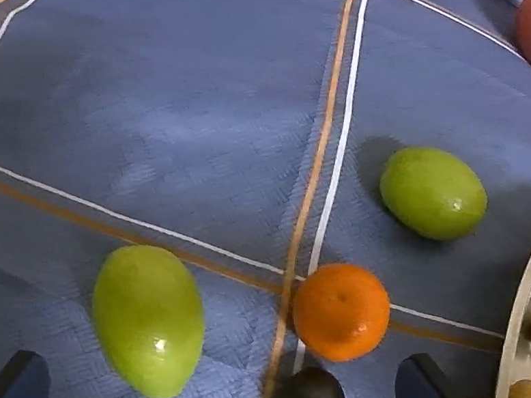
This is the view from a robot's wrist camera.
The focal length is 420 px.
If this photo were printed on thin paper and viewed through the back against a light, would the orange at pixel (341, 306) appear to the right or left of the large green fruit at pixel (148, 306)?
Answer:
left
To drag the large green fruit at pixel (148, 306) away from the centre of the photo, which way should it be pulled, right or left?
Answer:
left
